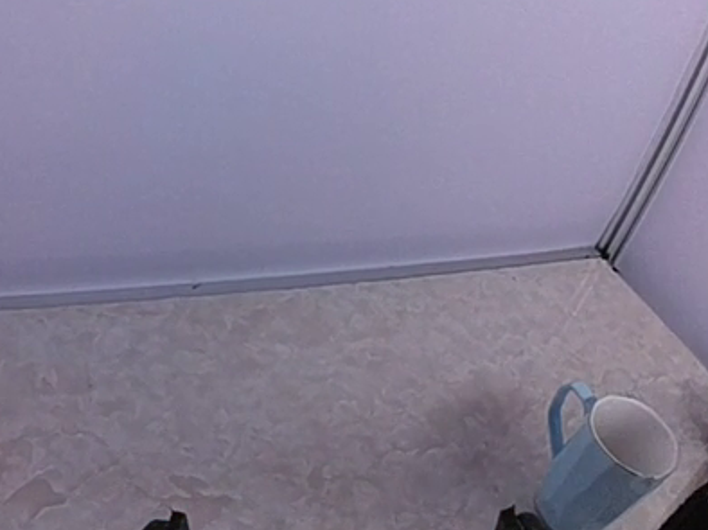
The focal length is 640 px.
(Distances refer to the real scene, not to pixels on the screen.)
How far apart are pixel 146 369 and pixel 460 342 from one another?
320mm

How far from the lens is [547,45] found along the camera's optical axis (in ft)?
2.082

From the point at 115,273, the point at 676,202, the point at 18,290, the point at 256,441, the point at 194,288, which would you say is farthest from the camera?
the point at 676,202

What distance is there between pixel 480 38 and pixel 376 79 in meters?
0.118

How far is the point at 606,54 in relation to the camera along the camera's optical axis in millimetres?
684

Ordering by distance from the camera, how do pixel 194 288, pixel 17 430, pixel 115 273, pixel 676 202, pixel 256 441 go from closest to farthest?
pixel 17 430 < pixel 256 441 < pixel 115 273 < pixel 194 288 < pixel 676 202

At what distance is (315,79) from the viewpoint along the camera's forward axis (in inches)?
21.31

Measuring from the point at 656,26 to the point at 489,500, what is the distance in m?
0.588

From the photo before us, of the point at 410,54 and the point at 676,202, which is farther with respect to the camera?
the point at 676,202

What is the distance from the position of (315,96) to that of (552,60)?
0.283 meters

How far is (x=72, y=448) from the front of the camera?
427mm

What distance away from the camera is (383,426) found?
538mm

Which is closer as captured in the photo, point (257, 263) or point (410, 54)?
point (410, 54)

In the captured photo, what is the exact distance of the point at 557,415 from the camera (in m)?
0.514

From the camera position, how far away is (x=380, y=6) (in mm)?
520

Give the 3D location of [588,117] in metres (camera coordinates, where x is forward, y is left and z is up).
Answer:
(0.743, -0.294, 0.181)

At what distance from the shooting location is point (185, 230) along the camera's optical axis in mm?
586

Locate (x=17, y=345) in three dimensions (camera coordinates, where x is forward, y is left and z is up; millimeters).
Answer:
(481, 282, -71)

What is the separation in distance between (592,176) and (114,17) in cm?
65.1

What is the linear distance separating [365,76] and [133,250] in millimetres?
269

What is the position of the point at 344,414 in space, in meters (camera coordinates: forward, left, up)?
(0.537, 0.008, -0.128)

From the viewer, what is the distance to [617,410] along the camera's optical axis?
47.5 centimetres

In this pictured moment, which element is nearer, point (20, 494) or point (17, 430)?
point (20, 494)
